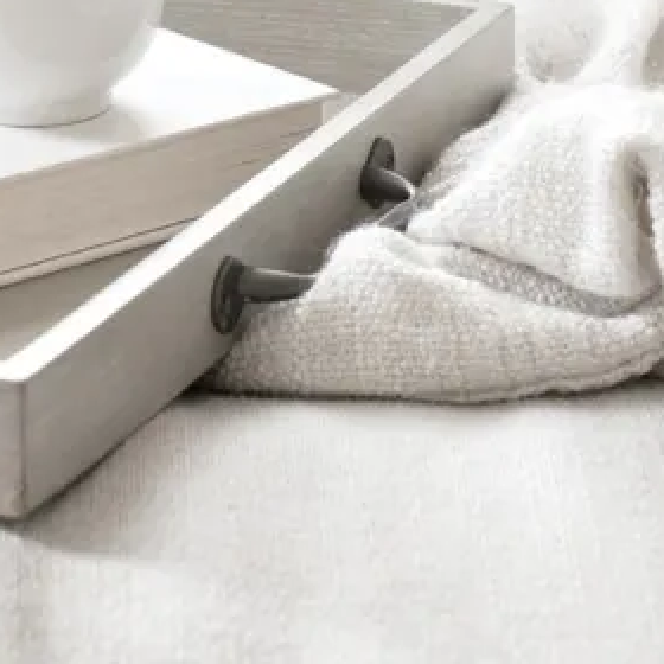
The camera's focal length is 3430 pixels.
Q1. I'd like the distance from the camera to the tray handle at [295, 285].
[A] 0.577 metres
[B] 0.962 metres
A1. B

